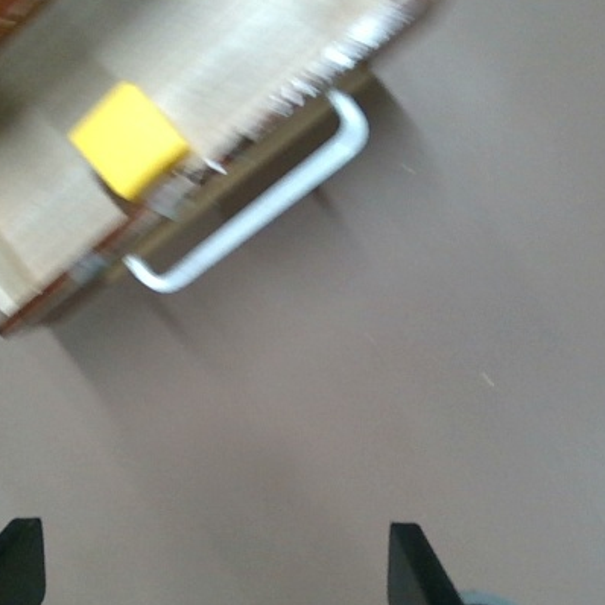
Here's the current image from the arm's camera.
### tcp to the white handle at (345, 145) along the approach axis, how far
Roughly 0.210 metres.

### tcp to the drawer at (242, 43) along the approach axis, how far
Roughly 0.243 metres.

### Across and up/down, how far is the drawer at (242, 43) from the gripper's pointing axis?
Right by 0.001 metres, up by 0.215 metres.

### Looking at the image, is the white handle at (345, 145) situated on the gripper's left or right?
Right.

